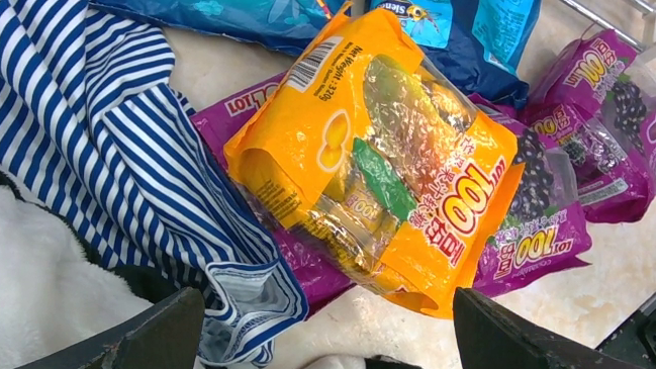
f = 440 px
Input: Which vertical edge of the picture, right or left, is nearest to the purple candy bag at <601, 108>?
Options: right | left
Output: right
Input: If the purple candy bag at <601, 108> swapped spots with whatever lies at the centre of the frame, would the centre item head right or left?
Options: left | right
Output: right
